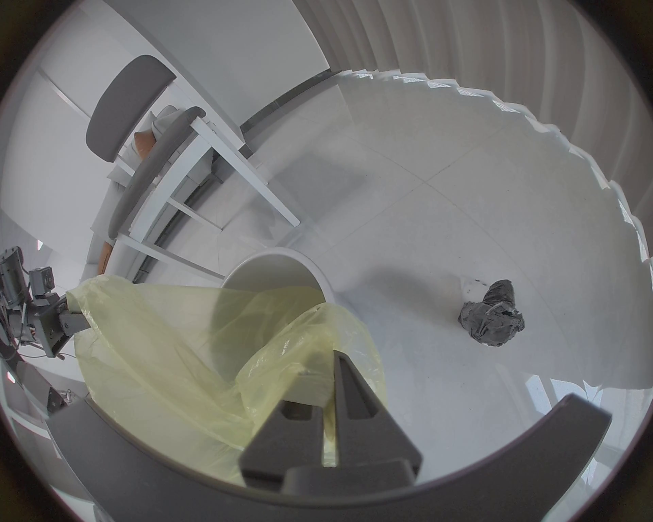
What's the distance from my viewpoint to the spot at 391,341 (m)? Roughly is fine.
0.34 metres
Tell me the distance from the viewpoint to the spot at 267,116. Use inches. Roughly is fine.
55 inches
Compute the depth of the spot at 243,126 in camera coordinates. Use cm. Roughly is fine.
139 centimetres
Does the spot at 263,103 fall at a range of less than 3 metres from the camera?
yes
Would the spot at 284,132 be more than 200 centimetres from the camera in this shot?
no
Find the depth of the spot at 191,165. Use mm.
300 millimetres
